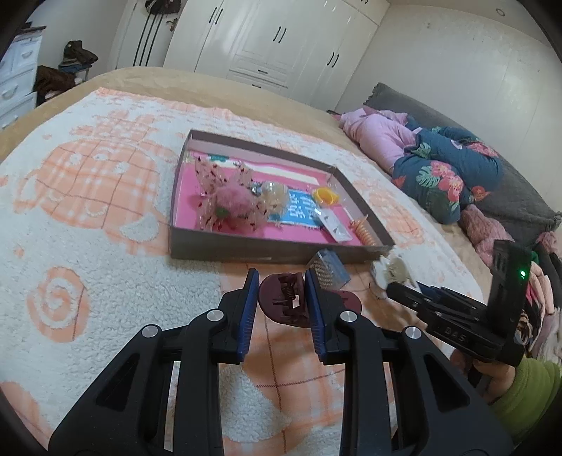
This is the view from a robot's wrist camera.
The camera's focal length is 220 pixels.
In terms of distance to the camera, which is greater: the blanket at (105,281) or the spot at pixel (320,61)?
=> That would be the spot at pixel (320,61).
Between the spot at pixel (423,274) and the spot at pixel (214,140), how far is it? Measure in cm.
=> Straight line: 43.8 centimeters.
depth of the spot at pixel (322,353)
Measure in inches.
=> The spot at pixel (322,353) sits about 2.4 inches away.
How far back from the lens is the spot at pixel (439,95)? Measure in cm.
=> The depth is 135.3 centimeters.
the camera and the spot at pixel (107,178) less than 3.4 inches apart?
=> No.
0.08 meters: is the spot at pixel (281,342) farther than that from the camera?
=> Yes.
